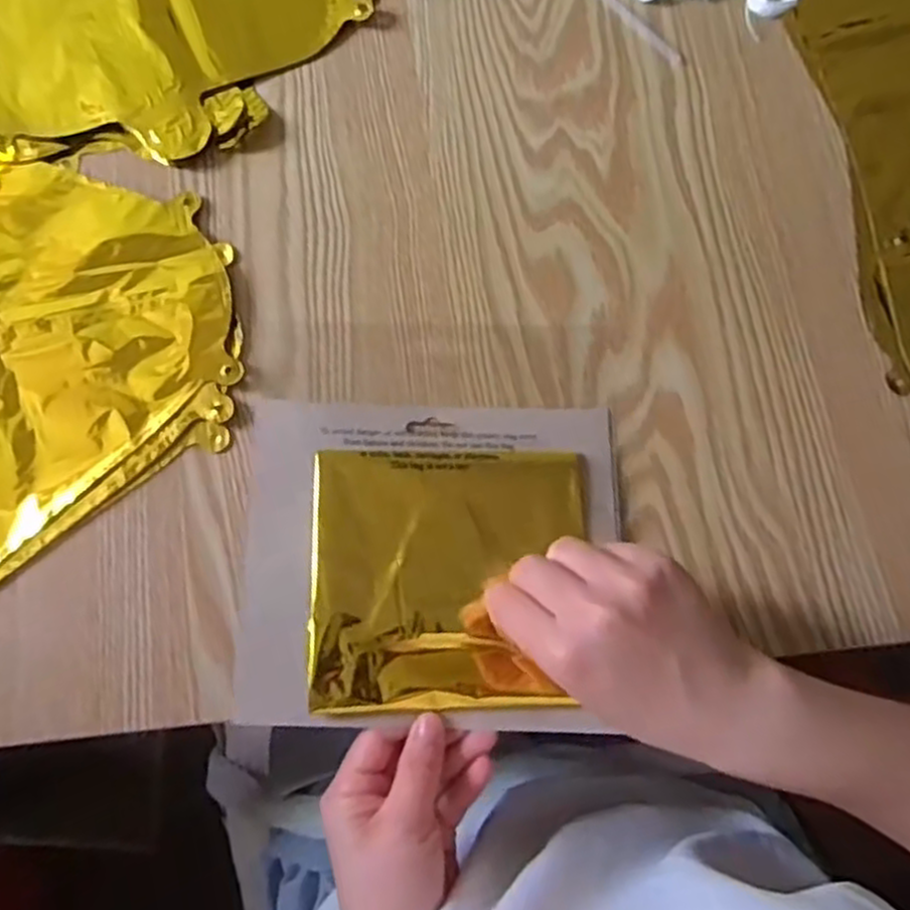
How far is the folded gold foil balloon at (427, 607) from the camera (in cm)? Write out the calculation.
Endpoints: (311, 535), (587, 535)
Real size ≈ 13.8 cm
Apparent size = 587 - 311 = 276 px
Focal length ≈ 780 px
Distance from the camera = focal length × real size / apparent size = 780 × 13.8 / 276 = 39.0 cm
